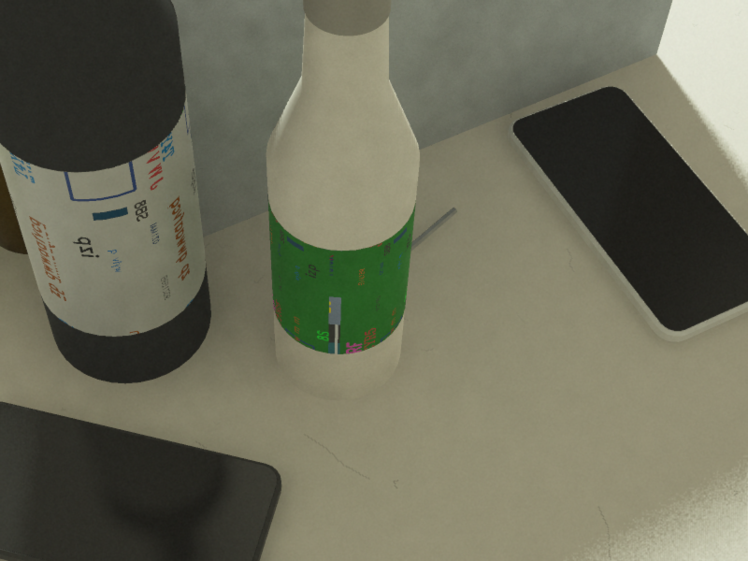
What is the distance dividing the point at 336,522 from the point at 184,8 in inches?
8.96

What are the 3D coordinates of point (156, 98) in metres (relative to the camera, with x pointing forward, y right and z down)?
(0.461, -0.079, -0.066)

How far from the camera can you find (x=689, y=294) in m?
0.622

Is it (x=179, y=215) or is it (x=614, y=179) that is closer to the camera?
(x=179, y=215)

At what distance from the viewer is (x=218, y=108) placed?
577 millimetres

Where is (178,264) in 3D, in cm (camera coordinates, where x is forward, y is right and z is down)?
(54.0, -8.3, -0.7)

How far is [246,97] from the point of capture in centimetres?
58.1

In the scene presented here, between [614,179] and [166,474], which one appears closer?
[166,474]

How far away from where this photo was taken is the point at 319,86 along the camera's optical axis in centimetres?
44.7

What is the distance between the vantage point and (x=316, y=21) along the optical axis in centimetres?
42.5

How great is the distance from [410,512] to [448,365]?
0.079 m

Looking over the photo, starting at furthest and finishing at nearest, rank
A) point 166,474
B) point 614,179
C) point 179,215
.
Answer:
point 614,179 > point 166,474 > point 179,215

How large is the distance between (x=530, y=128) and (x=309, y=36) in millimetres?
269

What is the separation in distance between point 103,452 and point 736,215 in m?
0.344

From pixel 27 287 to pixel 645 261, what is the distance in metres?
0.305

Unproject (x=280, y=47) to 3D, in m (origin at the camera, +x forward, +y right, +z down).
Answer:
(0.567, -0.042, -0.104)

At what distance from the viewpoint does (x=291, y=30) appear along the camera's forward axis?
0.563 meters

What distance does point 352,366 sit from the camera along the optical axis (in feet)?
1.856

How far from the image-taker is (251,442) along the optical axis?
575 millimetres

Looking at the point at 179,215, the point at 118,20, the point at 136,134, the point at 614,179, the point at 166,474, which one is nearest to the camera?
the point at 118,20

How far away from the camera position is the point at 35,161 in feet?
1.535

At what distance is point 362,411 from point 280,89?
0.505 feet

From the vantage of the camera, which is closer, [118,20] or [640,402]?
[118,20]
